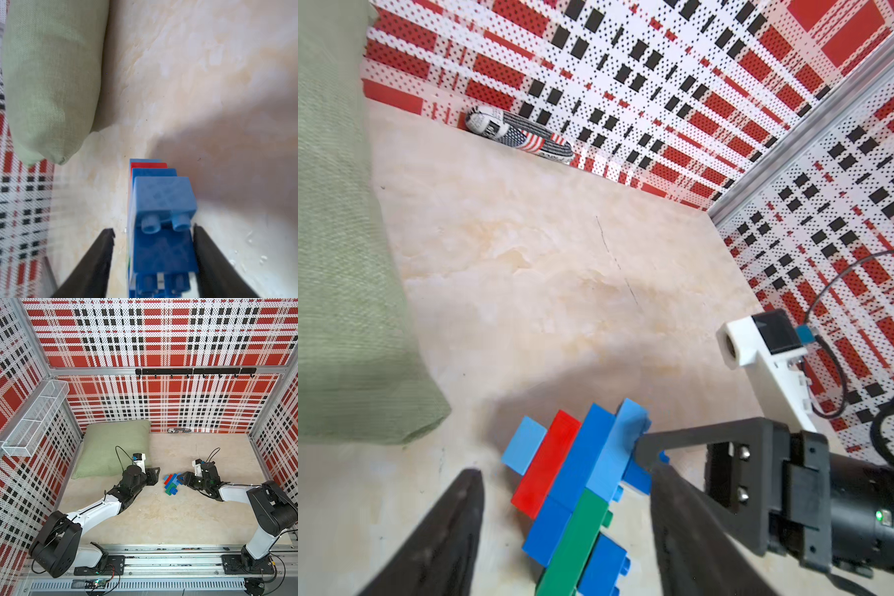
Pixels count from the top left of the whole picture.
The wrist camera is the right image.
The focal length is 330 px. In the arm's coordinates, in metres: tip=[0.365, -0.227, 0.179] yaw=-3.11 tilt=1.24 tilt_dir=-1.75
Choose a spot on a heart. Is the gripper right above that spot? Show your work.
Heart: at (573, 480)
Going straight down, the gripper lands at: (426, 548)
Gap right in the image ≈ 0.072 m
Gap up in the image ≈ 0.033 m
Image right, in the arm's axes = (cos(yaw), sin(yaw)) = (cos(-3.11), sin(-3.11)) = (-1.000, -0.032)
Image up, in the arm's axes = (-sin(yaw), cos(yaw)) = (0.032, -1.000)
Move = gap right × image right + gap up × image up = 0.072 × (-1.000, -0.032) + 0.033 × (0.032, -1.000) = (-0.071, -0.035) m
Target = tip + move = (0.365, -0.227) + (-0.071, -0.035) = (0.294, -0.262) m
Distance to move = √((-0.071)² + (-0.035)²) = 0.079 m
Lined up (within 0.02 m)? 0.079 ≥ 0.02, so no
